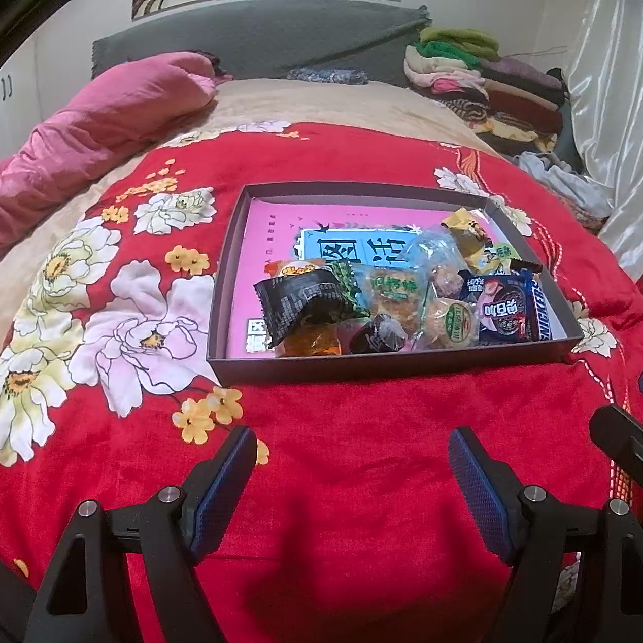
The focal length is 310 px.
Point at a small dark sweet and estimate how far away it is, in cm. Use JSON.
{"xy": [379, 334], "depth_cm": 19.0}
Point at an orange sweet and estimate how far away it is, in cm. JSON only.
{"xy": [310, 345], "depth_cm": 19.5}
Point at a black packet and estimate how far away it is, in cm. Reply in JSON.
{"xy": [306, 301], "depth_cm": 17.5}
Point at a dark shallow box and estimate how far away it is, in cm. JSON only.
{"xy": [392, 363], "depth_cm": 19.6}
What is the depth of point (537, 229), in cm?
37.1
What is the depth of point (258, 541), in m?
0.144
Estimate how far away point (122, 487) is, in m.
0.142
